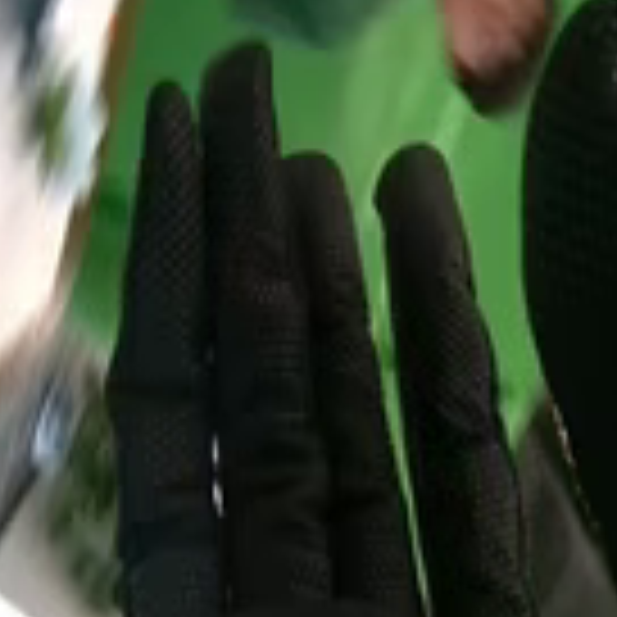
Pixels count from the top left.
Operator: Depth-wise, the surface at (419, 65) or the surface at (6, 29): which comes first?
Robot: The surface at (6, 29).
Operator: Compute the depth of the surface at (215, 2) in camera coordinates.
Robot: ~1.24 m.
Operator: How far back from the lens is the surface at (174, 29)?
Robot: ~1.28 m.
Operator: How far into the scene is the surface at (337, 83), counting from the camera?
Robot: ~1.33 m.
